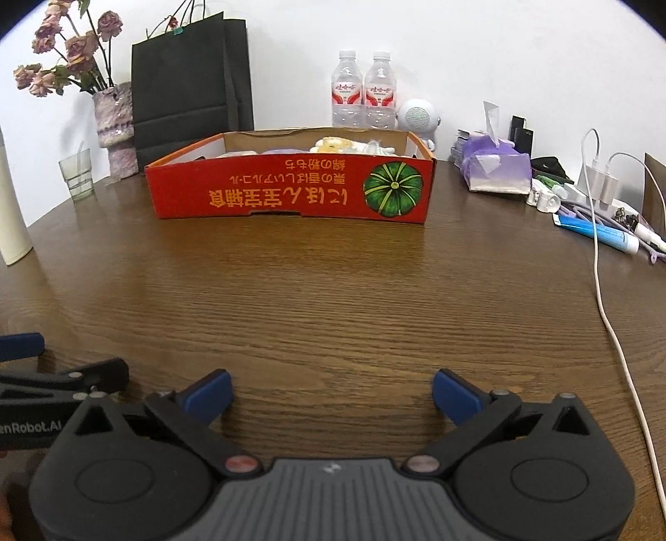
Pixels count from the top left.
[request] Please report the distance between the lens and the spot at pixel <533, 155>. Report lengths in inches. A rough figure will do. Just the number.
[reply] 21
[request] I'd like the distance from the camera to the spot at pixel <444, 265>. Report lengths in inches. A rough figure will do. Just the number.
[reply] 10
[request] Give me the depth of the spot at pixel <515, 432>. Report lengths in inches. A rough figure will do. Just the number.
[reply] 3
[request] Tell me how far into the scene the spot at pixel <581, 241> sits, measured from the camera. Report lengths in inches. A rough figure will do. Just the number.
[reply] 12
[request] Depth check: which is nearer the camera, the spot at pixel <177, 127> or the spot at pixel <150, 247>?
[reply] spot at pixel <150, 247>
